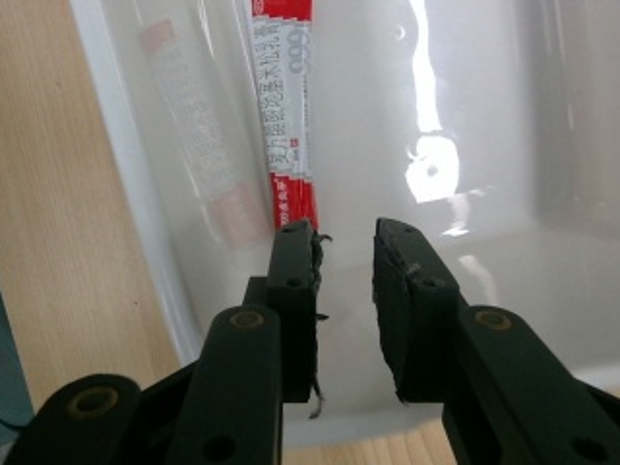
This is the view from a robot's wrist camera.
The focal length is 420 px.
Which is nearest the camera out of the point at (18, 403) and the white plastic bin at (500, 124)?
the white plastic bin at (500, 124)

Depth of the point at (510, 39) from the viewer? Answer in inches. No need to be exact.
about 8 in

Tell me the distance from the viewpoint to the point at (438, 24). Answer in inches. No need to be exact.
about 8 in

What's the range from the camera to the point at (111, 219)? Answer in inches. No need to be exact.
about 9 in

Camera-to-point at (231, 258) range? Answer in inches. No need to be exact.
about 9 in

